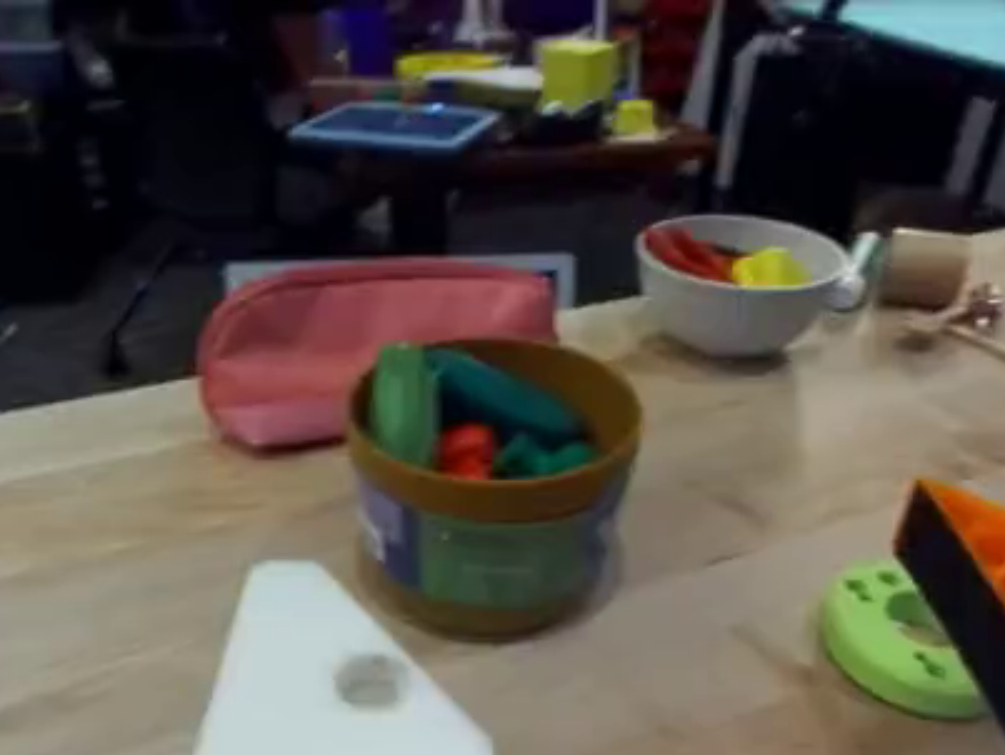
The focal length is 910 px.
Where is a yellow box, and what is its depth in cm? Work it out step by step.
Pixel: (578, 63)
Edges: (543, 75), (616, 75)
Size in pixels = 616 − 543 = 73 px
Physical size ≈ 13.1 cm
Depth = focal length × physical size / size in pixels = 910 × 13.1 / 73 = 163.3 cm
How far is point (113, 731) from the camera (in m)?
0.384
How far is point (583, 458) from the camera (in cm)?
43.7
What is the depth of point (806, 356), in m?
0.687
